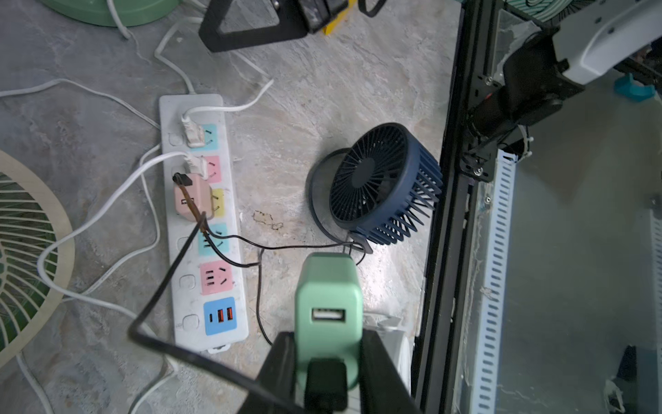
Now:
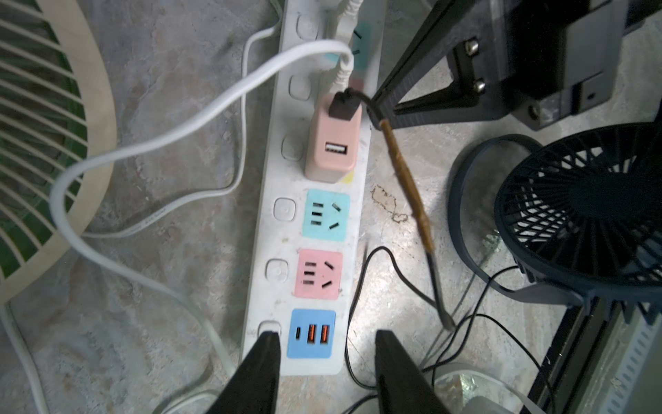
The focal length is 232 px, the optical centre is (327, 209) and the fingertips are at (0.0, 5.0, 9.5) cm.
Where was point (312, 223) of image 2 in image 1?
[205, 246]
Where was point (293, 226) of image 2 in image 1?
[192, 252]
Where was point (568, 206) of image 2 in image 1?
[351, 185]
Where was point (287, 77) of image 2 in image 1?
[169, 169]
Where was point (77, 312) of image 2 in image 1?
[68, 352]
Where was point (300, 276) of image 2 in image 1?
[204, 281]
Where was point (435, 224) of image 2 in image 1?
[304, 222]
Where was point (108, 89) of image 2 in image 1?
[64, 210]
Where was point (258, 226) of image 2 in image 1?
[170, 258]
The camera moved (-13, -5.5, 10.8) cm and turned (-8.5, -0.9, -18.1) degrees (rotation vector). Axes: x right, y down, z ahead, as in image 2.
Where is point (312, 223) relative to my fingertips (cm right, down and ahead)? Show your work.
Match in image 1: (205, 246)
Lens distortion: small
Without the rotation = (205, 246) rotated by (8.5, 0.9, 18.1) degrees = (210, 173)
Disparity in x = 210 - 312 = -102 px
Pixels from centre = 210 - 327 = -117 px
Depth = (focal length * move right - pixels from centre * move ahead) / disparity = (232 * (-13) - (-117) * 10.8) / (-102) = (-3016 - (-1263.6)) / (-102) = -1752.4 / (-102) = 17.2 cm
Right of the camera = (x - centre x) * depth / focal length = (312 - 327) * 17.2 / 232 = -1.1 cm
Down from the camera = (y - centre y) * depth / focal length = (223 - 209) * 17.2 / 232 = 1.0 cm
From the fingertips = (right, down, depth) - fingertips = (-1.1, 1.0, 17.2) - (0.0, 5.0, 9.5) = (-1.1, -4.0, 7.7) cm
If I closed now, would that point be between the fingertips? no
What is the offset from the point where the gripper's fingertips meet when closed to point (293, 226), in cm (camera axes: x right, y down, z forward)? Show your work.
Match in image 1: (192, 252)
Lens distortion: small
Without the rotation = (192, 252) rotated by (8.5, 0.9, 18.1) degrees = (196, 175)
Disparity in x = 196 - 293 = -97 px
Pixels from centre = 196 - 327 = -131 px
Depth = (focal length * move right - pixels from centre * move ahead) / disparity = (232 * (-13) - (-131) * 10.8) / (-97) = (-3016 - (-1414.8)) / (-97) = -1601.2 / (-97) = 16.5 cm
Right of the camera = (x - centre x) * depth / focal length = (293 - 327) * 16.5 / 232 = -2.4 cm
Down from the camera = (y - centre y) * depth / focal length = (226 - 209) * 16.5 / 232 = 1.2 cm
From the fingertips = (right, down, depth) - fingertips = (-2.4, 1.2, 16.5) - (0.0, 5.0, 9.5) = (-2.4, -3.8, 7.0) cm
If I closed now, would that point be between the fingertips? no
